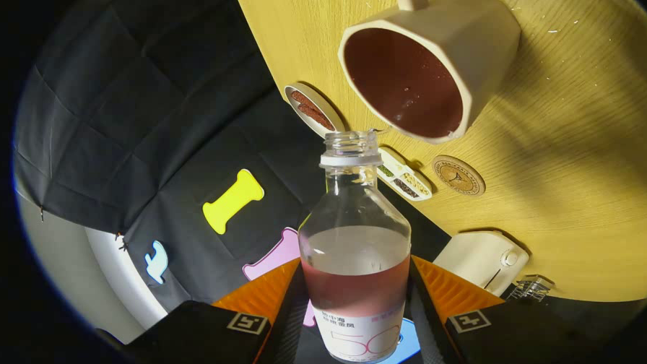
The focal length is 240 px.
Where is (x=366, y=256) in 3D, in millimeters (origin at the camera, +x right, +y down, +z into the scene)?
(19, 40, 104)

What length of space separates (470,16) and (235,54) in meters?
1.028

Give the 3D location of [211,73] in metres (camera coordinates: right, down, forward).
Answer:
(-0.495, -0.503, 0.822)

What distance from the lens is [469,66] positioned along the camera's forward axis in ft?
0.193

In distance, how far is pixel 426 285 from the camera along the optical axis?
103mm

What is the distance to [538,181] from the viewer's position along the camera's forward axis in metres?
0.177

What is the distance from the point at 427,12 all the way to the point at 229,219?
0.962 m

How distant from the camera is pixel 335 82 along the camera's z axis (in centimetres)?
39.3

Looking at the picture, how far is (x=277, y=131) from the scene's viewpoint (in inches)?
37.37

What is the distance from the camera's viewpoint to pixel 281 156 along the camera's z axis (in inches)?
35.65

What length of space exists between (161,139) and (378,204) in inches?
44.36

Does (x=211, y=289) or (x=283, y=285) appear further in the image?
(x=211, y=289)

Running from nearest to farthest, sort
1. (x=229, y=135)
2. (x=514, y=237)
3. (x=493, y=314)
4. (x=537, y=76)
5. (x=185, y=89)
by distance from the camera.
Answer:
(x=493, y=314)
(x=537, y=76)
(x=514, y=237)
(x=185, y=89)
(x=229, y=135)

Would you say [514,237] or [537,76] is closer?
[537,76]

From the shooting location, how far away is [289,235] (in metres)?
0.807

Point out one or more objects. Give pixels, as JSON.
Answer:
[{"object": "cream faceted cup", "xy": [430, 58]}, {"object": "clear plastic bottle", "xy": [355, 256]}, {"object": "light wooden table", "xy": [579, 133]}]

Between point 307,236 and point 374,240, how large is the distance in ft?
0.111

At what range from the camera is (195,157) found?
3.432 feet
